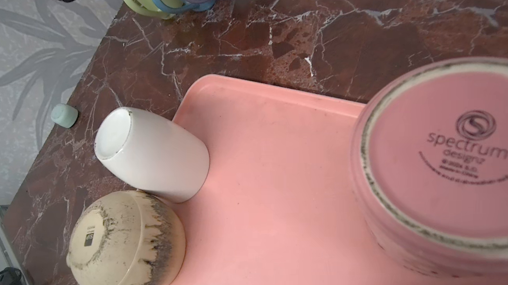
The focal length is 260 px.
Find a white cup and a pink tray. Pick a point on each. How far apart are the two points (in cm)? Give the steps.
White cup: pixel (148, 150), depth ~ 24.9 cm
Pink tray: pixel (281, 244), depth ~ 24.3 cm
Difference in the image plane ~ 14.9 cm
Depth difference = 24.9 - 24.3 = 0.6 cm
Straight-line distance = sqrt(difference in the image plane**2 + depth difference**2) = sqrt(14.9**2 + 0.6**2) = 14.9 cm
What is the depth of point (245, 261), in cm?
25.5
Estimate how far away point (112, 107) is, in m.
0.472
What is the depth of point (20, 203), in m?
0.523
